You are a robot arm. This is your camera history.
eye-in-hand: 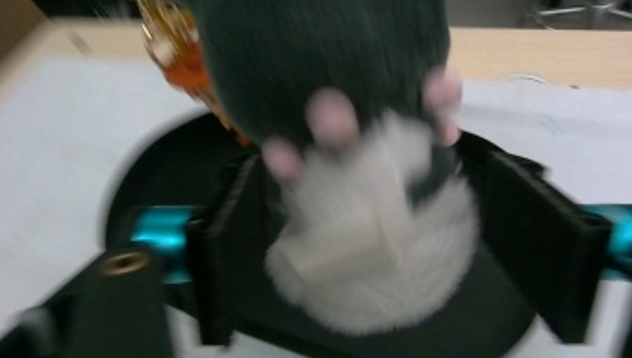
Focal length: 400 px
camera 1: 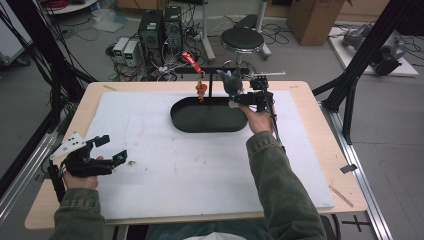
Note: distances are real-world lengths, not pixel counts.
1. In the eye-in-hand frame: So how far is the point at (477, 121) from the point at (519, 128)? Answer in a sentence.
The direct distance between the point at (477, 121) and the point at (519, 128) works out to 29mm.
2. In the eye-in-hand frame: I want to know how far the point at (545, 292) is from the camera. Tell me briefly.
The camera is separated from the point at (545, 292) by 78mm.
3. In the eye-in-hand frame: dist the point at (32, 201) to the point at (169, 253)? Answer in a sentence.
Between the point at (32, 201) and the point at (169, 253), the distance is 376mm.
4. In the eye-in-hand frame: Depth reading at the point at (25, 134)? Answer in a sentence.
In camera coordinates, the point at (25, 134) has a depth of 435mm.
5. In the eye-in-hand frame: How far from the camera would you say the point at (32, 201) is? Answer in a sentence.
Along the camera's viewing axis, the point at (32, 201) is 374mm out.
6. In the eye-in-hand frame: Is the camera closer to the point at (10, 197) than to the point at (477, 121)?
no
